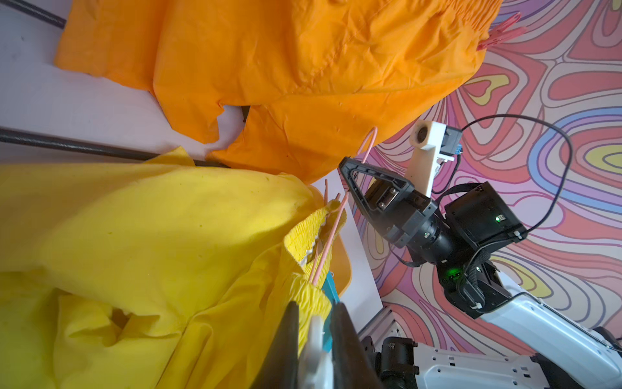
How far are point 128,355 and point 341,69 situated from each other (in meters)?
0.368

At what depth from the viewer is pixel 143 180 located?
0.218 m

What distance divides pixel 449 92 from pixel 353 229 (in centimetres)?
51.1

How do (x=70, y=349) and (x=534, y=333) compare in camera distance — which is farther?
(x=534, y=333)

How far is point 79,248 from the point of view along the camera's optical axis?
16.3 centimetres

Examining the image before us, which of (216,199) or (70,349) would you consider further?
(216,199)

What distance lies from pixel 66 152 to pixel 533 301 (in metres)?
0.634

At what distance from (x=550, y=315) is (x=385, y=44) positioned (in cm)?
40.9

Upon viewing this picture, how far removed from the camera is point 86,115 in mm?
297

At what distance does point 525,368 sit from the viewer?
369 mm

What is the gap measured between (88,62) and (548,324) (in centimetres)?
70.0

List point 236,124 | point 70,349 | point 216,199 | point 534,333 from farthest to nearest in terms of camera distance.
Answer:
point 236,124 > point 534,333 > point 216,199 > point 70,349

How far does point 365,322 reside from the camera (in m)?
0.616

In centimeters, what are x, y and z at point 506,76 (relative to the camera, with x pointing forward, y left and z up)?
(63.1, -56.5, 31.4)

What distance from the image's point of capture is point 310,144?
430 mm

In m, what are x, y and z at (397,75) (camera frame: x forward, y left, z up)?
(0.321, -0.126, 0.160)

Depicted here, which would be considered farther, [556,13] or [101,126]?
[556,13]

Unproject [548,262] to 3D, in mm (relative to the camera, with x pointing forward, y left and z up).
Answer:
(548, -598, -168)

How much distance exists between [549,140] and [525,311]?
509mm

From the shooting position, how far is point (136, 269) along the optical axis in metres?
0.184

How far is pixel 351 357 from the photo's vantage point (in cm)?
6.2

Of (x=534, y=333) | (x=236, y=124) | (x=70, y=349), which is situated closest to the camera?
(x=70, y=349)

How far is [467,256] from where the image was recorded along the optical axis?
0.976 ft
